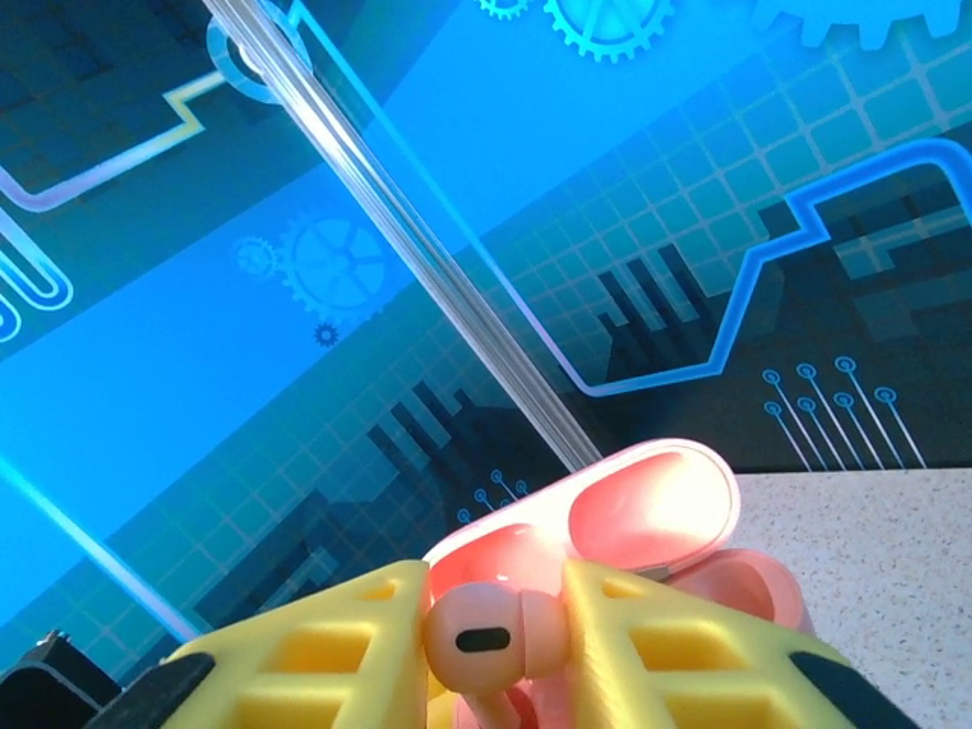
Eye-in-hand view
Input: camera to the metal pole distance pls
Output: The scene depth at the metal pole is 73.4 centimetres.
